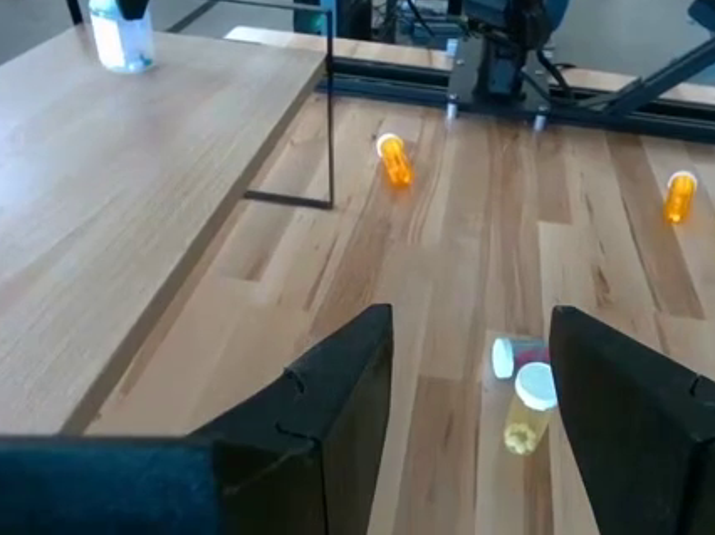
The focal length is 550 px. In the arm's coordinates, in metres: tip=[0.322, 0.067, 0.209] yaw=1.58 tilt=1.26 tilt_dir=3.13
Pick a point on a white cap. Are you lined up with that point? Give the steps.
White cap: pixel (534, 383)
Where the gripper would land if it went straight down: below the image
Gap right in the image: about 0.058 m
Gap up in the image: about 0.114 m
Image right, in the arm's axes = (cos(yaw), sin(yaw)) = (cos(1.58), sin(1.58)) = (-0.009, 1.000)
Image up, in the arm's axes = (-sin(yaw), cos(yaw)) = (-1.000, -0.009)
Move = gap right * image right + gap up * image up = 0.058 * (-0.009, 1.000) + 0.114 * (-1.000, -0.009) = (-0.115, 0.057) m
Target = tip + move = (0.322, 0.067) + (-0.115, 0.057) = (0.207, 0.124) m
Distance to move = sqrt((-0.115)^2 + 0.057^2) = 0.128 m
Lined up (within 0.02 m)? 0.128 >= 0.02, so no
